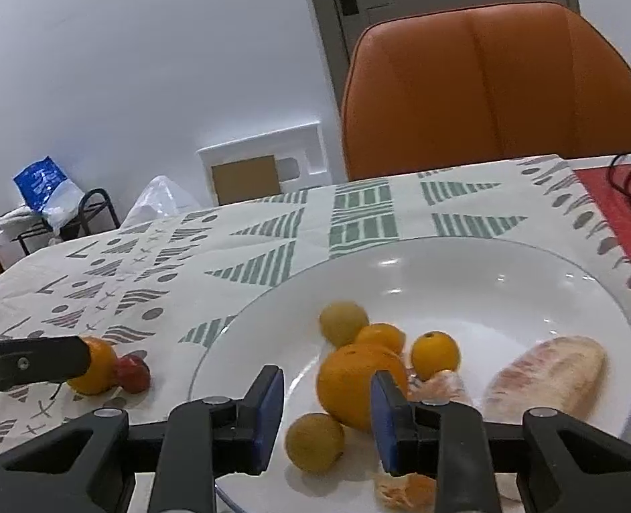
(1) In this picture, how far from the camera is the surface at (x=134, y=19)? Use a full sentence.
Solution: Measured from the camera, the surface at (x=134, y=19) is 1.62 m away.
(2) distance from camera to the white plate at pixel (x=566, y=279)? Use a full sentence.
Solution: Looking through the camera, the white plate at pixel (x=566, y=279) is about 0.24 m away.
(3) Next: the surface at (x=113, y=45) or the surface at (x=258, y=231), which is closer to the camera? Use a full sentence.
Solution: In this photo, of the surface at (x=113, y=45) and the surface at (x=258, y=231), the one closer to the camera is the surface at (x=258, y=231).
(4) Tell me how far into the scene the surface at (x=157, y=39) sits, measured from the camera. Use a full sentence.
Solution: The estimated depth of the surface at (x=157, y=39) from the camera is 1.65 m.
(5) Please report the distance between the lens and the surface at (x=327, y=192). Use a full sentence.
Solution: In camera coordinates, the surface at (x=327, y=192) has a depth of 0.53 m.
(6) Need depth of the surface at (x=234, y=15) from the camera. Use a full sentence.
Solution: Looking through the camera, the surface at (x=234, y=15) is about 1.59 m away.
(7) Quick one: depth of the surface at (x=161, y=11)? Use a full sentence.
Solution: Seen from the camera, the surface at (x=161, y=11) lies at a depth of 1.60 m.
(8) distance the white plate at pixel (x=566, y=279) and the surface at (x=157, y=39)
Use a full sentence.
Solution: The direct distance between the white plate at pixel (x=566, y=279) and the surface at (x=157, y=39) works out to 1.78 m.
